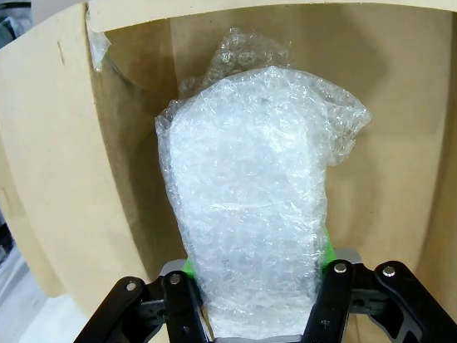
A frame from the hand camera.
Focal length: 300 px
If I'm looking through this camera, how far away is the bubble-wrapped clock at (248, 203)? Roughly 10 centimetres from the viewpoint.
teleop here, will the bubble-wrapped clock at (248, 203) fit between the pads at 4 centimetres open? no
